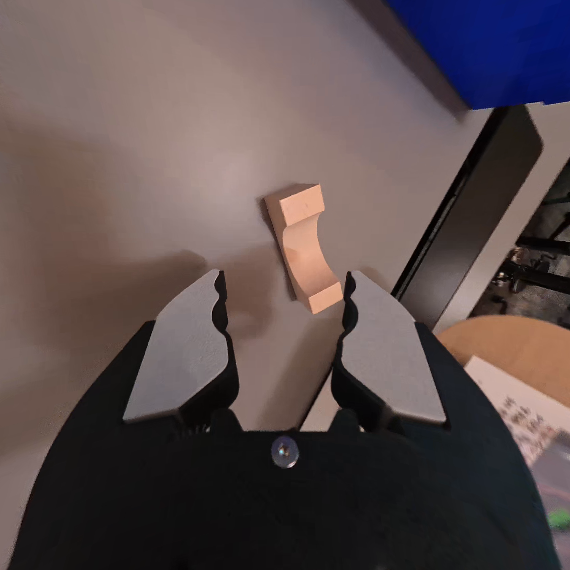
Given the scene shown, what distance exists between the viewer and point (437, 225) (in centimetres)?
25.9

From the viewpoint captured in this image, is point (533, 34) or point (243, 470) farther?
point (533, 34)

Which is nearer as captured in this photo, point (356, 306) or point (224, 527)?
point (224, 527)

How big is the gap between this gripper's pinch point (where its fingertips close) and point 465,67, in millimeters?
201

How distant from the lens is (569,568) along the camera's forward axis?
12.0 centimetres

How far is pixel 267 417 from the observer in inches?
9.93

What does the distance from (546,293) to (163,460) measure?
3.39m

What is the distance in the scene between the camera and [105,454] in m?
0.05

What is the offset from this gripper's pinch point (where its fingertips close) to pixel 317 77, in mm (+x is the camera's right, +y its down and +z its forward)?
(20, -126, 9)

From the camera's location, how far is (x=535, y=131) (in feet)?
0.85

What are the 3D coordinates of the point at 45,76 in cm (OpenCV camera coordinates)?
(-10.8, -9.4, 10.8)

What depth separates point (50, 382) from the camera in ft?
0.51

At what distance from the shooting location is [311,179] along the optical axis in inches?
7.00

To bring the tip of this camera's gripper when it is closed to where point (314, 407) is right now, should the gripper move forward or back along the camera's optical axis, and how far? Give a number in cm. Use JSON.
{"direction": "forward", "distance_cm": 12.7}

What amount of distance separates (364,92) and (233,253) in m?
0.15

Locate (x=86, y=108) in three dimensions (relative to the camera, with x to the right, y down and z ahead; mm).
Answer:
(-97, -86, 117)

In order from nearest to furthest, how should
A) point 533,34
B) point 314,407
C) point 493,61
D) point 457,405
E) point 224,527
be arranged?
point 224,527, point 457,405, point 533,34, point 493,61, point 314,407

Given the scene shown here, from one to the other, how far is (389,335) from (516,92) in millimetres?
223

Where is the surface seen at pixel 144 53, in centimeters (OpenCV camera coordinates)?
(-7.0, -11.5, 11.9)

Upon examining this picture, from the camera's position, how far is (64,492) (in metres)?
0.05

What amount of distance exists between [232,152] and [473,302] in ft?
1.23

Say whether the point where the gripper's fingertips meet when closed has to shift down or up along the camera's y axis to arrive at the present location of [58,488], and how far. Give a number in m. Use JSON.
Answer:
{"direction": "down", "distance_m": 0.048}

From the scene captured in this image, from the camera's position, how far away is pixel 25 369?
146 millimetres

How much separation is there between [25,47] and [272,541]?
192 mm

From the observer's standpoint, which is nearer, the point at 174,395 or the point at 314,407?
the point at 174,395

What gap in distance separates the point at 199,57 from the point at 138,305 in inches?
5.85

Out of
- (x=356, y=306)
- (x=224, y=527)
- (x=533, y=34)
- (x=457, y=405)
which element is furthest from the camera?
(x=533, y=34)
